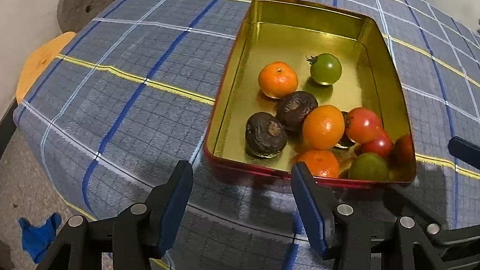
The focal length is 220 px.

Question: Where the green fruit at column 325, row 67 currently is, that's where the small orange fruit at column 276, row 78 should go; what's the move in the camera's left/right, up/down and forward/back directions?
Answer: 0.056 meters to the right, then 0.015 meters up, then 0.011 meters forward.

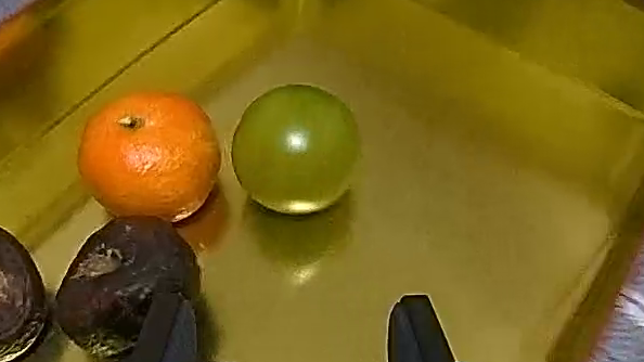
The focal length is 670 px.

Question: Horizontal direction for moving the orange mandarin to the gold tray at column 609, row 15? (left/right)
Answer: Right.

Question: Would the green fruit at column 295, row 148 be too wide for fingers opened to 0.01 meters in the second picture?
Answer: Yep.

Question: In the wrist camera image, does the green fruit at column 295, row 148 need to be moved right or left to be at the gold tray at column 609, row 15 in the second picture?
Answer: Right.

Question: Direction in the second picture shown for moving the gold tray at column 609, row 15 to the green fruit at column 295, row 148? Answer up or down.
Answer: Down.

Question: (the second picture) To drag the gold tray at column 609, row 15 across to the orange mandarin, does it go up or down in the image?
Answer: Down.

